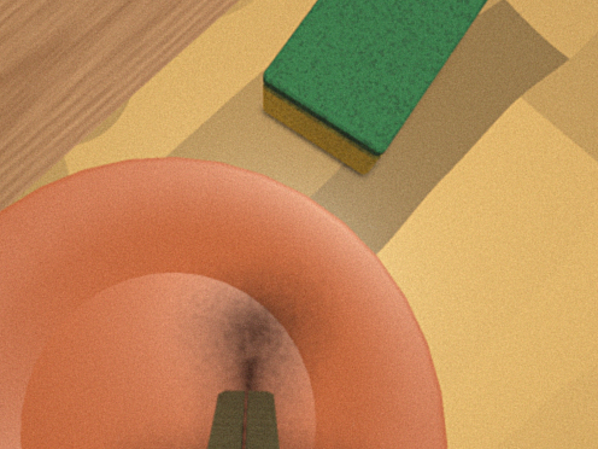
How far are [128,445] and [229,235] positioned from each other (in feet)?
0.33

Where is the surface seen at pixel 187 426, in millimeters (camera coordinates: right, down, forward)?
(-48, 87, 150)

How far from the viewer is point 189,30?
0.641 ft

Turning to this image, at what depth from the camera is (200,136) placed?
18.3cm

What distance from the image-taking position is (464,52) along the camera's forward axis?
0.21m

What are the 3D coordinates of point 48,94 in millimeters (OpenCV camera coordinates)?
(-125, -64, 181)

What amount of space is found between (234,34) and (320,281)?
13.2 cm

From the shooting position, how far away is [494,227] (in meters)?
0.19

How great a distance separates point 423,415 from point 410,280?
5.8cm

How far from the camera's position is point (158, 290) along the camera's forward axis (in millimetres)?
161

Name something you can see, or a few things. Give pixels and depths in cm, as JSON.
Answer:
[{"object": "plate", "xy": [124, 372], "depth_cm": 15.2}, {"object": "sponge", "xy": [373, 45], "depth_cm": 16.9}]

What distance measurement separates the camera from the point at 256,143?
0.18 meters

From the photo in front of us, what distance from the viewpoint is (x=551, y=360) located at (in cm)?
17.6

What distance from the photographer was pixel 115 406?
14.8 centimetres
